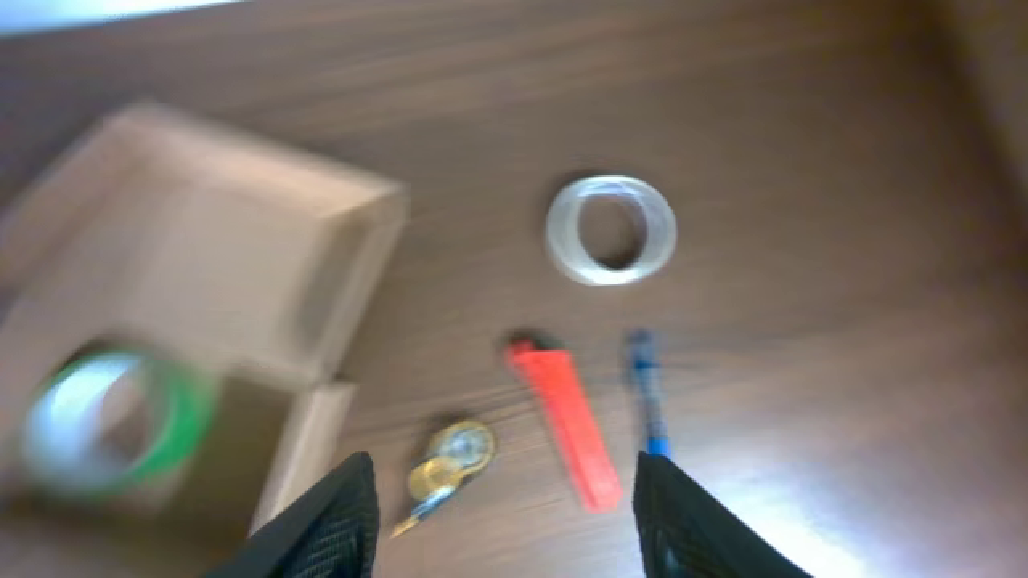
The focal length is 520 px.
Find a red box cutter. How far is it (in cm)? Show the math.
Location: (540, 362)
Endpoints: (529, 338), (616, 505)
Size in the image = sqrt((616 - 529)^2 + (505 - 338)^2) = 188 px
True size: about 14.9 cm
Distance = focal length * true size / size in the image = 520 * 14.9 / 188 = 41.2 cm
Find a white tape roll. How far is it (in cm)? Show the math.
Location: (619, 187)
Endpoints: (546, 230), (675, 230)
Size in the image = 675 - 546 = 129 px
True size: about 10.8 cm
Distance = focal length * true size / size in the image = 520 * 10.8 / 129 = 43.5 cm
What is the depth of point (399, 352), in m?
0.424
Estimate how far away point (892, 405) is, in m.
0.455
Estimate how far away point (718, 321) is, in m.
0.455
